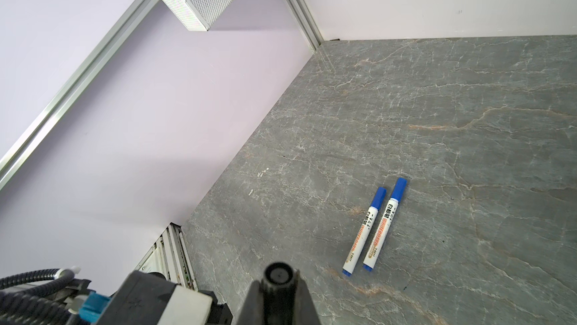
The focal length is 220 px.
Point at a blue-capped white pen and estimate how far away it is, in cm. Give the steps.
Pixel: (400, 185)
Edges: (366, 269), (403, 178)
Size in pixels = sqrt((403 - 366)**2 + (269 - 178)**2) = 98 px
Physical size ~ 13.9 cm
Depth = focal length * physical size / size in pixels = 220 * 13.9 / 98 = 31.2 cm
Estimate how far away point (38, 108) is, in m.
0.47
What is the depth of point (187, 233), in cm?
64.3
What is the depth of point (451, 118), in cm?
35.7
